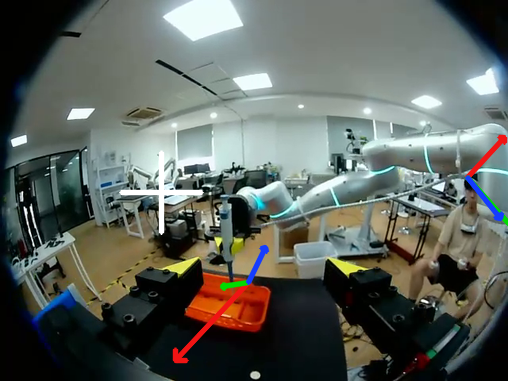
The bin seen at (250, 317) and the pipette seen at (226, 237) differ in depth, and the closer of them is the pipette.
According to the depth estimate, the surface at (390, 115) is 3.27 metres from the camera.
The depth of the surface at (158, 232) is 2.50 metres.
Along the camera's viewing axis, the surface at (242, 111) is 4.14 metres out.
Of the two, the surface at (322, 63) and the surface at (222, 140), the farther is the surface at (222, 140).
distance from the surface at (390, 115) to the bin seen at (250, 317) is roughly 5.36 metres
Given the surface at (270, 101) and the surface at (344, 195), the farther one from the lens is the surface at (270, 101).
